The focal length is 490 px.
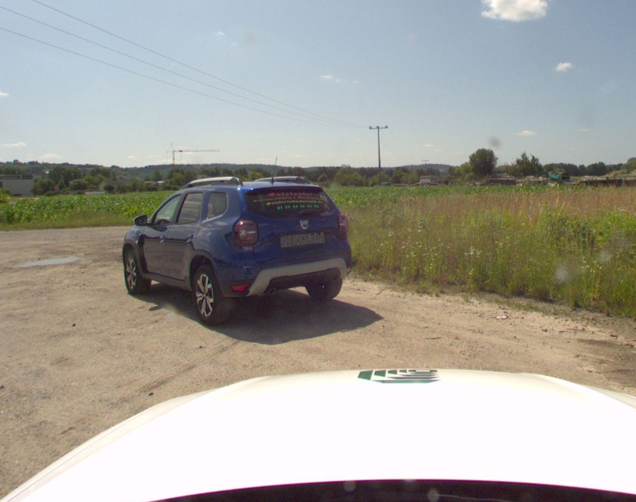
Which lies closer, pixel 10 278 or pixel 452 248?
pixel 452 248

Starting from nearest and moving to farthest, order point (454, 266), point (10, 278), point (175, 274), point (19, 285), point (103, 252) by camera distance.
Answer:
1. point (175, 274)
2. point (454, 266)
3. point (19, 285)
4. point (10, 278)
5. point (103, 252)

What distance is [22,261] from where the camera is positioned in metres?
12.6

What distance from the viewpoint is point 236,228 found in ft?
18.0

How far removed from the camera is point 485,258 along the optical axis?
7.37 m

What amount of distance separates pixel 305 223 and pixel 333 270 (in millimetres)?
644

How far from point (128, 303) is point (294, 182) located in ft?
9.58

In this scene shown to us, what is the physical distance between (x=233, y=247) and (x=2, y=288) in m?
5.58

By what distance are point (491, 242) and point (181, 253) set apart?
445cm

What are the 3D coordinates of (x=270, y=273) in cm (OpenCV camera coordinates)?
(-48, 22, 549)

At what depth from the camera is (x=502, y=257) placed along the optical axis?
22.7 feet

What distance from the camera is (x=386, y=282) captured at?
7.71 m

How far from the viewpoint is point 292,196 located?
18.6 feet

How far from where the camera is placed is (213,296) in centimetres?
551

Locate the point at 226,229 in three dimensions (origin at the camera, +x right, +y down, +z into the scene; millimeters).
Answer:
(-967, -252, 5626)

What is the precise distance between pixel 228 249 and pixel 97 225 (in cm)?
1746

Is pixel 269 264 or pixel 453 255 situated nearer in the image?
pixel 269 264

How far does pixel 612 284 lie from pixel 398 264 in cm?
369

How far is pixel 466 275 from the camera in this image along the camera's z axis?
7103 mm

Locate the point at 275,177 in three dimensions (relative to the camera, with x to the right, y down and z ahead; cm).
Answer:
(-56, -104, 699)

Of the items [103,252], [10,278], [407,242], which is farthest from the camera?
[103,252]

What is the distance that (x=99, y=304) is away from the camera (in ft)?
24.3
